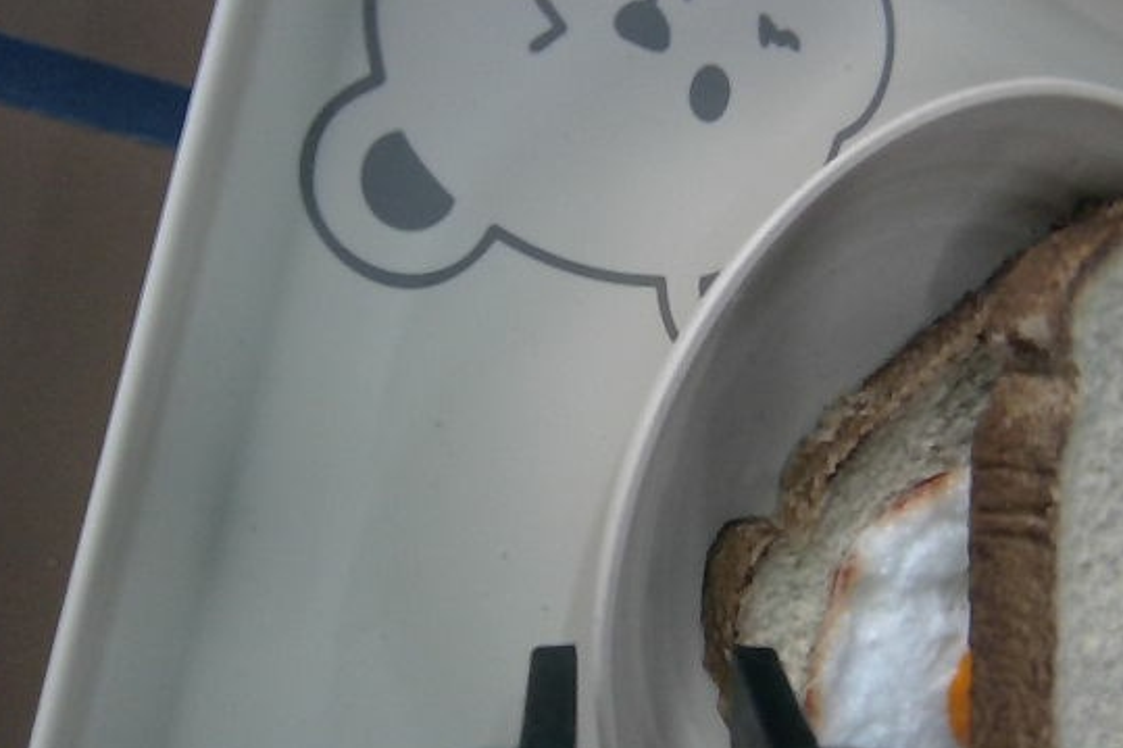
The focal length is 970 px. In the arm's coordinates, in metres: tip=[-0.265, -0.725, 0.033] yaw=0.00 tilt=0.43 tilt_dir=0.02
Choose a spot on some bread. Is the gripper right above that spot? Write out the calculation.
Bread: pixel (1080, 380)
Going straight down, the gripper lands at: (612, 675)
Offset right in the image ≈ 0.087 m
Offset up in the image ≈ 0.050 m
Image right, in the arm's axes = (cos(yaw), sin(yaw)) = (cos(0.00), sin(0.00)) = (1.000, 0.000)
Image up, in the arm's axes = (-sin(yaw), cos(yaw)) = (0.000, 1.000)
Move = offset right × image right + offset up × image up = 0.087 × (1.000, 0.000) + 0.050 × (0.000, 1.000) = (0.087, 0.050) m
Target = tip + move = (-0.265, -0.725) + (0.087, 0.050) = (-0.178, -0.675) m
Distance to move = √(0.087² + 0.050²) = 0.100 m
Lined up (within 0.02 m)? 0.100 ≥ 0.02, so no
